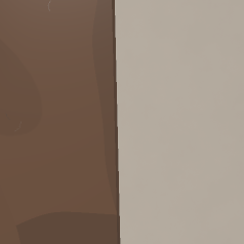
### Give an estimate of the distance between the surface at (166, 19) and the surface at (152, 80). (in m)
0.12

### Give the 3D distance separating the surface at (205, 48) and the surface at (63, 33). (in m)
1.02

### What depth would a depth sensor at the camera report for the surface at (205, 48)? (in m)
1.32

### From where this photo was taken, how far away is the surface at (127, 202)? (in m)
1.27

